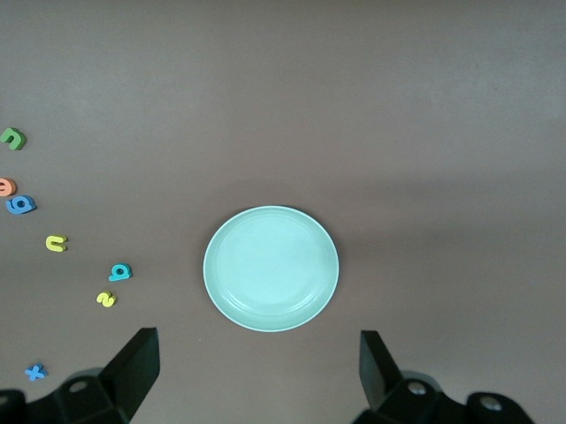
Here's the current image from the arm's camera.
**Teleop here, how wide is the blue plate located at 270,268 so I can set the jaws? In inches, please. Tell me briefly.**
Side to side, the width of the blue plate located at 270,268 is about 8 inches.

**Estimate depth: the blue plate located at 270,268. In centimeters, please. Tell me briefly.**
The estimated depth of the blue plate located at 270,268 from the camera is 52 centimeters.

